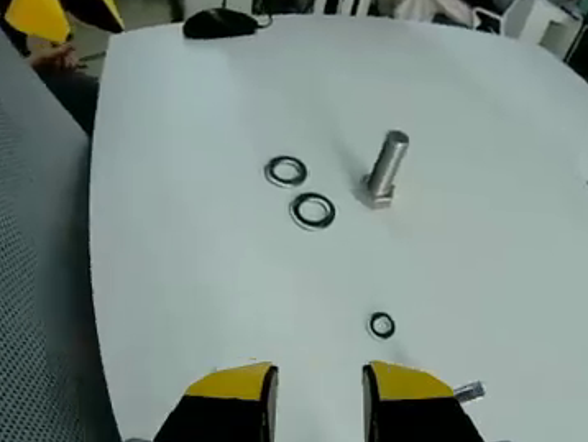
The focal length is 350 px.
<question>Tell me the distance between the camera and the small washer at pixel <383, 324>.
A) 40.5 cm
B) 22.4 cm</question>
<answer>B</answer>
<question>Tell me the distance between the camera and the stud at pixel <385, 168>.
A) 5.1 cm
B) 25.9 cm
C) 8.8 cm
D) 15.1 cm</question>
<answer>B</answer>
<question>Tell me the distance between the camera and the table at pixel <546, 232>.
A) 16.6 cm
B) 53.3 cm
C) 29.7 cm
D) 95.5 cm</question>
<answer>C</answer>
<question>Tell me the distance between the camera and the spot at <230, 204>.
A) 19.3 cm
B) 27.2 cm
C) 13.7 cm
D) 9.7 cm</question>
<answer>B</answer>
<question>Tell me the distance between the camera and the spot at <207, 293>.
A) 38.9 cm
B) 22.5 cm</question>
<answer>B</answer>
